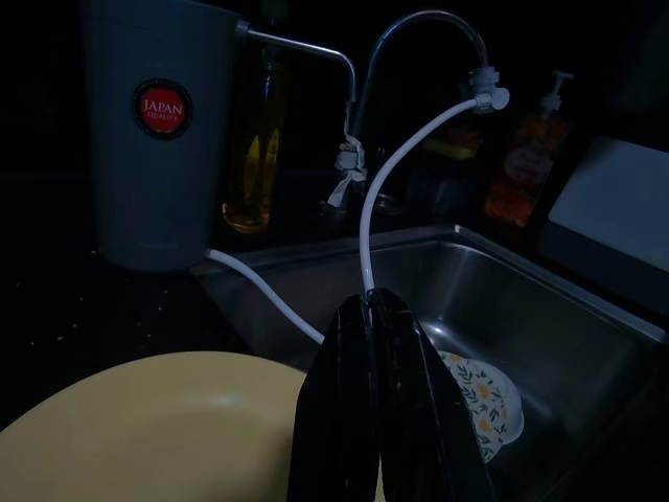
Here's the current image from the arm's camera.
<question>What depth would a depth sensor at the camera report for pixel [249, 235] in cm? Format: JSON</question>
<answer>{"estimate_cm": 54.5}</answer>
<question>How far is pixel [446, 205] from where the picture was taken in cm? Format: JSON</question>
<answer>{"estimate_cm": 79.2}</answer>
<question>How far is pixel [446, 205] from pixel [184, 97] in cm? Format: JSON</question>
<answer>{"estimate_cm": 55.9}</answer>
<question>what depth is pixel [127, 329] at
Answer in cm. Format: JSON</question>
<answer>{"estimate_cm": 33.8}</answer>
